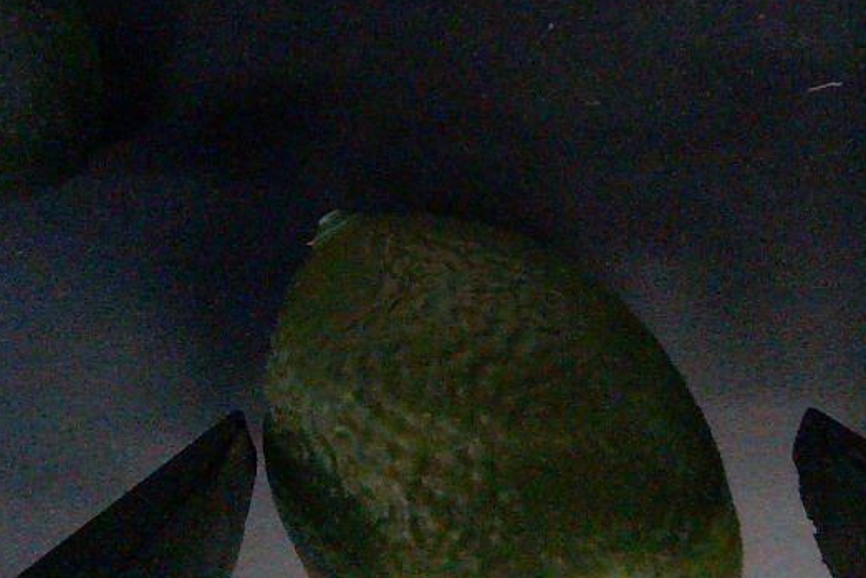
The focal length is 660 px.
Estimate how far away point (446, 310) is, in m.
0.083
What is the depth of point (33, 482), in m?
0.125
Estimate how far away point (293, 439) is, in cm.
8.6
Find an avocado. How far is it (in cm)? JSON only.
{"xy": [497, 479], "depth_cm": 7.4}
